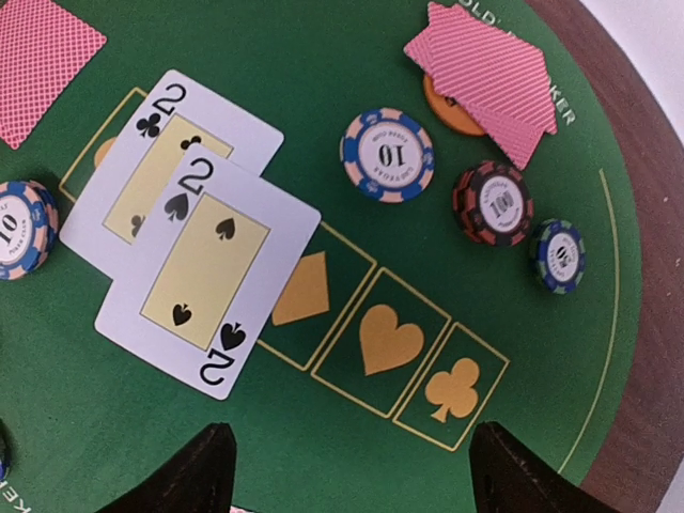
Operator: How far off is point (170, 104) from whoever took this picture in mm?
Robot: Around 133 mm.
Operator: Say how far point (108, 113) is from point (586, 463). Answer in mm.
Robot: That's roughly 353 mm.
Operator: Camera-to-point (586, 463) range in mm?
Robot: Maybe 191 mm.
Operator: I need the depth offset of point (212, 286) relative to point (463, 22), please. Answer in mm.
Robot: -35 mm, approximately.
